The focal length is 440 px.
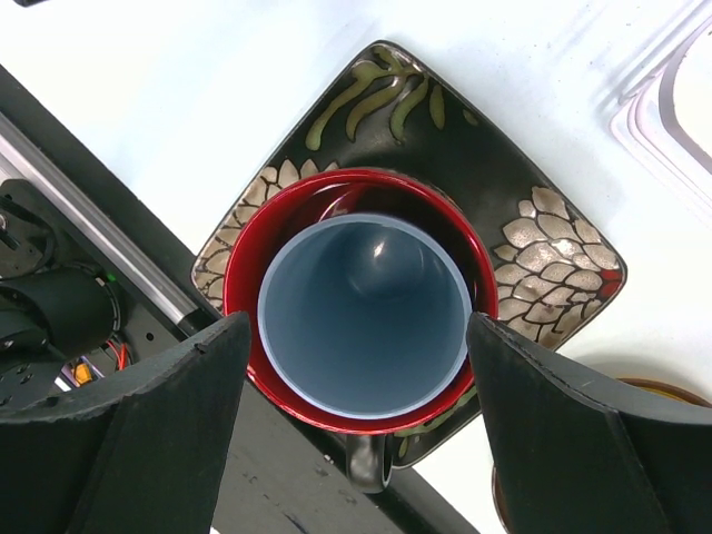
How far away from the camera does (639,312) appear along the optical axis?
25.8 centimetres

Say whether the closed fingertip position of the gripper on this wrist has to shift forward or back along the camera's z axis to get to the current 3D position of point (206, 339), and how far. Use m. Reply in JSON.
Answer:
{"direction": "back", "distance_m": 0.036}

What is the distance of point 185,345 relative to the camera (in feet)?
0.361

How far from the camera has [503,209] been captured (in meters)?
0.247

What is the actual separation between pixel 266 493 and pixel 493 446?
26.6 cm

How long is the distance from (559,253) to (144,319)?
0.280 metres

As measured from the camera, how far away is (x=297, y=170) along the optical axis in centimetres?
25.9

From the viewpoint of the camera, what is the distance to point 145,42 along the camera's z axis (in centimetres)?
27.3

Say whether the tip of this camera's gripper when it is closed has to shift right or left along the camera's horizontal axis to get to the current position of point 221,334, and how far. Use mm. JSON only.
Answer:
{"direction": "left", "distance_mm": 38}

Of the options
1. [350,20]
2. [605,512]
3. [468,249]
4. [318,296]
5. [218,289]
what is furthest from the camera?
[218,289]

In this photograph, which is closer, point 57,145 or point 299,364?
point 299,364

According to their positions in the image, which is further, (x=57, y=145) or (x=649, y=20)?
(x=57, y=145)

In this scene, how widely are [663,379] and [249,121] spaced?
0.991 ft

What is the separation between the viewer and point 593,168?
0.808 feet

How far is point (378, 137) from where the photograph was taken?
0.250 meters

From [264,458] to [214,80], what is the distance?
266mm

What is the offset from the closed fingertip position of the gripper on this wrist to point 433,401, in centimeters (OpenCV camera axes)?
(2.9, 3.4, 1.8)

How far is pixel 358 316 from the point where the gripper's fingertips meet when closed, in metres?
0.079

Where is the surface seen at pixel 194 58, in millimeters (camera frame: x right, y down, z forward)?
(-104, -132, 270)

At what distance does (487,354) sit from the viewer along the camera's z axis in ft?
0.411

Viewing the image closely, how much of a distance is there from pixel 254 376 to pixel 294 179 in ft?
0.428

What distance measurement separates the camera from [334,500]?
32.3 centimetres

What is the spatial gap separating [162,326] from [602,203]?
298 mm

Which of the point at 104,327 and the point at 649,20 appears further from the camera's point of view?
the point at 104,327

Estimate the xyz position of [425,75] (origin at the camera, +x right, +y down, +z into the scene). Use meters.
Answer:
(0.034, -0.102, 0.227)

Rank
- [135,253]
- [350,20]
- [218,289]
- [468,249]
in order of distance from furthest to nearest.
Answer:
[135,253] > [218,289] > [350,20] > [468,249]

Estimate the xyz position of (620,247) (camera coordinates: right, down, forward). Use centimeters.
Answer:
(15.2, -1.3, 25.3)
